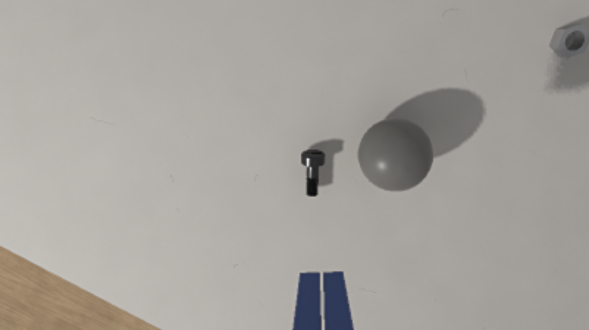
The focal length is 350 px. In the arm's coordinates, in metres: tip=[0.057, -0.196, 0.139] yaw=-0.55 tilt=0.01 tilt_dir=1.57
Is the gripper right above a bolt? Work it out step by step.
Bolt: at (313, 163)
Spot straight below the gripper: (319, 165)
Error right in the picture ≈ -0.003 m
Error up in the picture ≈ 0.007 m
Picture right, in the arm's axes = (cos(yaw), sin(yaw)) = (cos(-0.55), sin(-0.55)) = (0.853, -0.523)
Picture up, in the arm's axes = (-sin(yaw), cos(yaw)) = (0.523, 0.853)
Move = error right × picture right + error up × picture up = -0.003 × (0.853, -0.523) + 0.007 × (0.523, 0.853) = (0.001, 0.008) m
Goal = tip + move = (0.057, -0.196) + (0.001, 0.008) = (0.058, -0.188) m
Length of the move = √(0.001² + 0.008²) = 0.008 m
Lined up (within 0.02 m)? 0.008 < 0.02, so yes
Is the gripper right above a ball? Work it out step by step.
Ball: at (395, 154)
Spot straight below the gripper: (319, 165)
Error right in the picture ≈ 0.041 m
Error up in the picture ≈ 0.021 m
Picture right, in the arm's axes = (cos(yaw), sin(yaw)) = (cos(-0.55), sin(-0.55)) = (0.853, -0.523)
Picture up, in the arm's axes = (-sin(yaw), cos(yaw)) = (0.523, 0.853)
Move = error right × picture right + error up × picture up = 0.041 × (0.853, -0.523) + 0.021 × (0.523, 0.853) = (0.046, -0.004) m
Goal = tip + move = (0.057, -0.196) + (0.046, -0.004) = (0.103, -0.200) m
Length of the move = √(0.046² + (-0.004)²) = 0.046 m
Lined up (within 0.02 m)? 0.046 ≥ 0.02, so no
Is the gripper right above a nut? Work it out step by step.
Nut: at (577, 43)
Spot straight below the gripper: (319, 165)
Error right in the picture ≈ 0.150 m
Error up in the picture ≈ 0.072 m
Picture right, in the arm's axes = (cos(yaw), sin(yaw)) = (cos(-0.55), sin(-0.55)) = (0.853, -0.523)
Picture up, in the arm's axes = (-sin(yaw), cos(yaw)) = (0.523, 0.853)
Move = error right × picture right + error up × picture up = 0.150 × (0.853, -0.523) + 0.072 × (0.523, 0.853) = (0.166, -0.017) m
Goal = tip + move = (0.057, -0.196) + (0.166, -0.017) = (0.223, -0.213) m
Length of the move = √(0.166² + (-0.017)²) = 0.167 m
Lined up (within 0.02 m)? 0.167 ≥ 0.02, so no
